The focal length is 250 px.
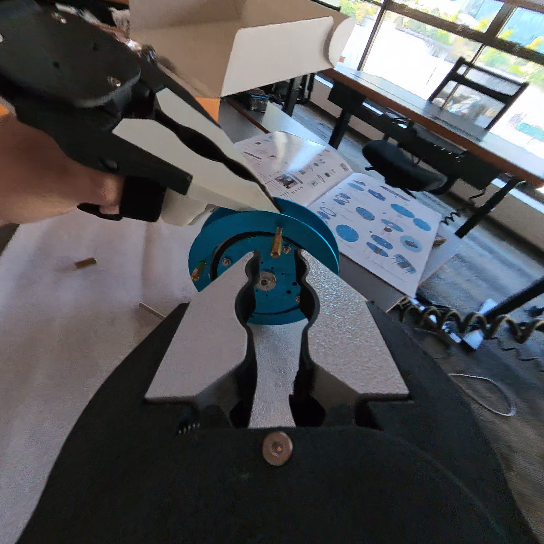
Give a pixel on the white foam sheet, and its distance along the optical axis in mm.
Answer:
(81, 299), 215 mm

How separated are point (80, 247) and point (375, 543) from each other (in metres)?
0.299

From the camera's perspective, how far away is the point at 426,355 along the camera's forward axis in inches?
2.83

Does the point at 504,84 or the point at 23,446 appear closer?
the point at 23,446

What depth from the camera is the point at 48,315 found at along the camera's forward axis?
7.88 inches

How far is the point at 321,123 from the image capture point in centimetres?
331.5

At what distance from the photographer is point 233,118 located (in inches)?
24.12

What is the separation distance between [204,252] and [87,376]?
11.8 cm

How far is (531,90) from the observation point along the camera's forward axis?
86.96 inches

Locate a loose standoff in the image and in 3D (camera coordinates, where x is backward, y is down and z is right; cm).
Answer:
(85, 262), at (-23.6, -0.8, -16.9)

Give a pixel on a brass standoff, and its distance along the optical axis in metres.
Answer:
[278,243], 0.159 metres

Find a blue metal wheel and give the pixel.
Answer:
(264, 266)

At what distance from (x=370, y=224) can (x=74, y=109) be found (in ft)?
1.328

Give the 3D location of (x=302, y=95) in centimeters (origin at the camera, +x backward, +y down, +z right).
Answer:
(-213.1, -149.9, 26.6)

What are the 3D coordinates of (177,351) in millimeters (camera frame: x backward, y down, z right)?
(-77, 24, -28)

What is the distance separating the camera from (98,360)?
0.187m

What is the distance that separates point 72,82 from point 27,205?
0.079 m

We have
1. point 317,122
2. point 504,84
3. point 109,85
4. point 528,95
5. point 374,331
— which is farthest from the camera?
point 317,122

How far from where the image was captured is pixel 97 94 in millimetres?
126

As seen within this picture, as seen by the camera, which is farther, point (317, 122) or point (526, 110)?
point (317, 122)

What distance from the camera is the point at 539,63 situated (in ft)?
6.966
